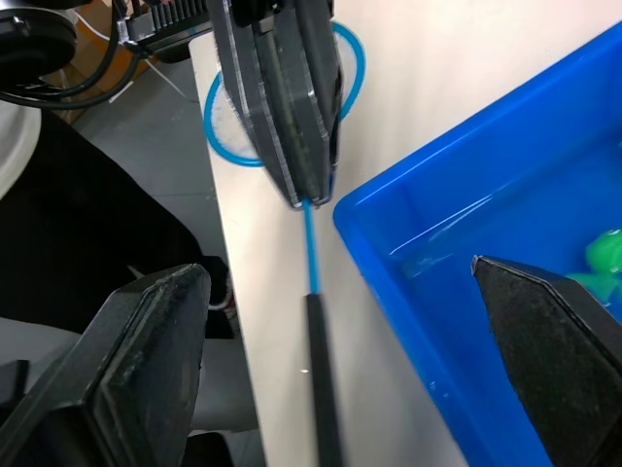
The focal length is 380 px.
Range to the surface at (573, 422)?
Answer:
Approximately 6.5 cm
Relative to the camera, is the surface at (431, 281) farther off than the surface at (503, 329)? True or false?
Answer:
True
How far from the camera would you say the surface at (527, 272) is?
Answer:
Approximately 7.9 cm
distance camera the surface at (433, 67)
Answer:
Approximately 31.0 cm
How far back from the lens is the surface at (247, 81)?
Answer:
Approximately 10.4 cm
